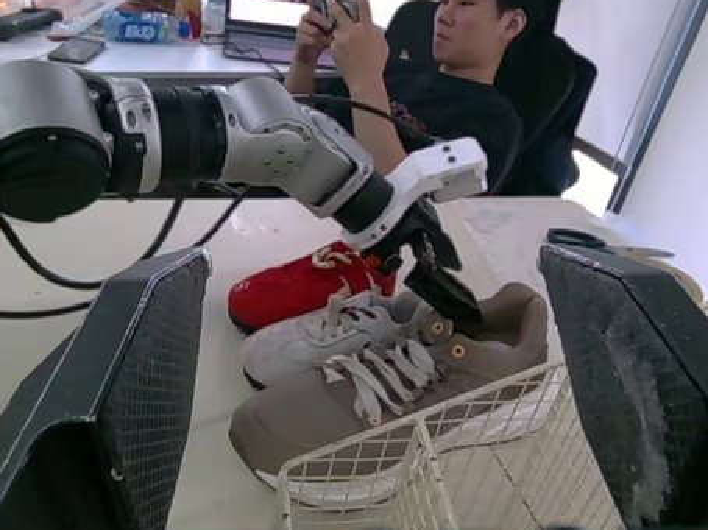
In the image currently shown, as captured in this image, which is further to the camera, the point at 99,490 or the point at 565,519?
the point at 565,519

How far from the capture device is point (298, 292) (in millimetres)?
542

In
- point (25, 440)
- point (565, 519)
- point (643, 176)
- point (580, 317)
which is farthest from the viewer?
point (643, 176)

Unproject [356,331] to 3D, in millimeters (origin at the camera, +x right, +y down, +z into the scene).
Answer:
(2, 53, 494)

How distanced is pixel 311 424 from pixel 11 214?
21.5 cm

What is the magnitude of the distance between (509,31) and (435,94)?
0.582 ft

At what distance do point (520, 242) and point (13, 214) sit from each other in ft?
2.054

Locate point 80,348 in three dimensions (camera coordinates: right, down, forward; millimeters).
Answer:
(-31, 9, 68)

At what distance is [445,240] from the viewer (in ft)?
1.529

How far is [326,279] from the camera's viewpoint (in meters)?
0.547

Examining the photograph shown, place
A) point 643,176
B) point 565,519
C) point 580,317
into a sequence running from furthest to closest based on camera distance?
1. point 643,176
2. point 565,519
3. point 580,317

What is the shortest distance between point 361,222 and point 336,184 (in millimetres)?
37

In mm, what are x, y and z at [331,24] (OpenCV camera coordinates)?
(-39, -413, 1030)

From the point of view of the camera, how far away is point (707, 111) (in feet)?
3.177

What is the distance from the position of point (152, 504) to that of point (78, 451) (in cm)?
1.5

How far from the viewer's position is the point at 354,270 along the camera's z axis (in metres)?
0.549

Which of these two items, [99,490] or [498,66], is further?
[498,66]

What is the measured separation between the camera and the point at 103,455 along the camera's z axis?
0.063 m

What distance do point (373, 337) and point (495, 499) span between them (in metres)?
0.147

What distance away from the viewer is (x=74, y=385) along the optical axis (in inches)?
2.49

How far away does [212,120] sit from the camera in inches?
14.30

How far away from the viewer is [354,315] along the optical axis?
19.89 inches

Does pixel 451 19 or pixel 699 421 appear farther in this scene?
pixel 451 19
